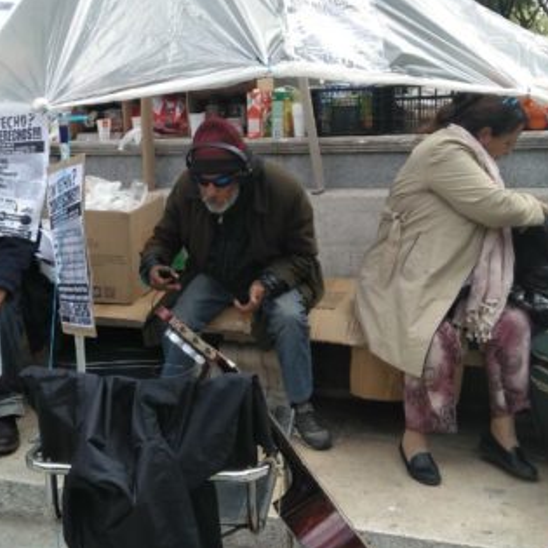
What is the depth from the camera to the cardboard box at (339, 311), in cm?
421.9
